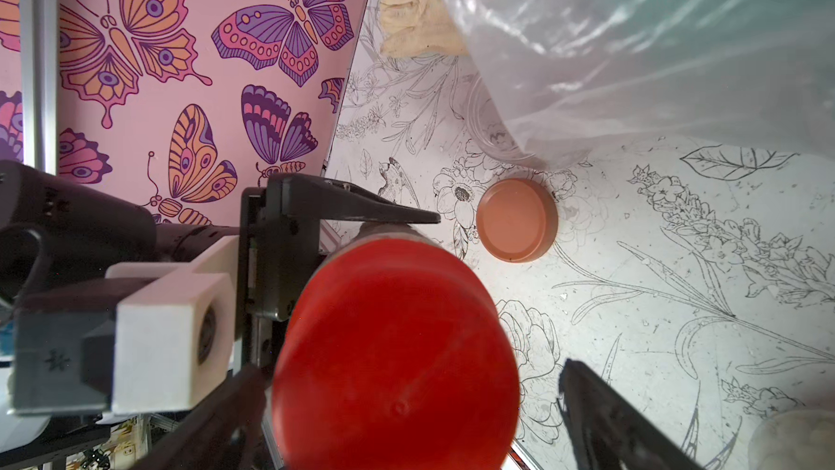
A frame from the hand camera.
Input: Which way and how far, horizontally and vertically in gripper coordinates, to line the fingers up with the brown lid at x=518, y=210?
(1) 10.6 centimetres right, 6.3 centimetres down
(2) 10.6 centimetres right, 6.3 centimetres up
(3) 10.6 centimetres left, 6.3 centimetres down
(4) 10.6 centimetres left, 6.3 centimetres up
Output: 1
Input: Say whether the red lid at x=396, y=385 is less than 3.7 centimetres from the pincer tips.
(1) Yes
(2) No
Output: 1
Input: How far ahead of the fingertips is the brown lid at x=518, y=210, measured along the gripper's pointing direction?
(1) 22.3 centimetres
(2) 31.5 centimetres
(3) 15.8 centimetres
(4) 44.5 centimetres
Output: 1
